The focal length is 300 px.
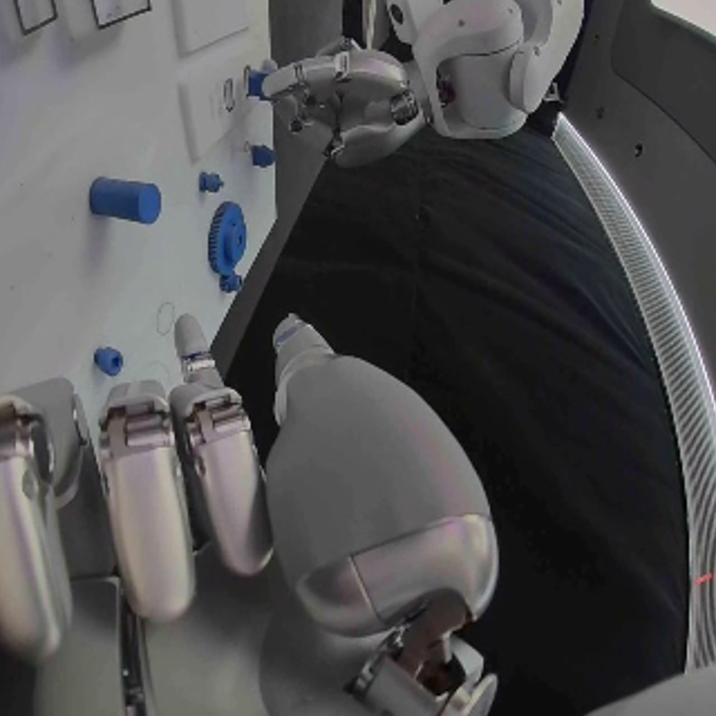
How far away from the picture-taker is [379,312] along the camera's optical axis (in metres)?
0.87

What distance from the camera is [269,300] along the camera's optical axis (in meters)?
0.80

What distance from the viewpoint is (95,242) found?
11.2 cm

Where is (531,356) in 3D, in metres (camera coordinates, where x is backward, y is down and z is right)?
(-0.944, -0.001, 0.584)

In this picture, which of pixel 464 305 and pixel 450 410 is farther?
pixel 464 305

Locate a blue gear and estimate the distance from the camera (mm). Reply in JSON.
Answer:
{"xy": [224, 238], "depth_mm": 264}

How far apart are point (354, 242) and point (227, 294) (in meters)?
0.73

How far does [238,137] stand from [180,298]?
146mm

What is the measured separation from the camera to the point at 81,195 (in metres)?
0.10

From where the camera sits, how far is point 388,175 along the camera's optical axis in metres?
1.28

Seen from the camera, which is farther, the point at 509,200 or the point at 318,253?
the point at 509,200

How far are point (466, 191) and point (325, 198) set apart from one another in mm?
757

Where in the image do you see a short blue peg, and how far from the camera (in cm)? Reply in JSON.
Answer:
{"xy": [126, 202], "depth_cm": 10.2}

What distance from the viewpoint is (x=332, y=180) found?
115.3 centimetres

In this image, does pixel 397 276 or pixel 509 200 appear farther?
pixel 509 200

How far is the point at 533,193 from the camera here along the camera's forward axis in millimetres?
1658

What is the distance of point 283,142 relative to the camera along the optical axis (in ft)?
1.27

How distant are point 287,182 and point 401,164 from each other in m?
1.10

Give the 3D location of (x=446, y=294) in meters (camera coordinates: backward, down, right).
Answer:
(-0.978, -0.164, 0.293)
